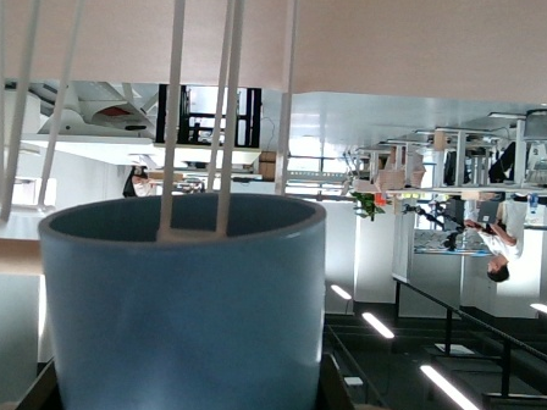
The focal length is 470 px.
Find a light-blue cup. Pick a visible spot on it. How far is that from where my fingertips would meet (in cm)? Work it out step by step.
Where the fingertips would meet: at (196, 367), depth ≈ 16.4 cm
Light-blue cup: at (188, 341), depth ≈ 9.7 cm
Forward = object depth − fingertip depth = 9.7 − 16.4 = -6.7 cm
Right of the fingertips ≈ 0.3 cm
Down from the fingertips ≈ -3.1 cm
Total distance = √(forward² + right² + down²) = √((-6.7)² + 0.3² + (-3.1)²) = 7.4 cm
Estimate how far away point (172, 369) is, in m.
0.098
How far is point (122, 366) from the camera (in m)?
0.099
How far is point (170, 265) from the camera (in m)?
0.093
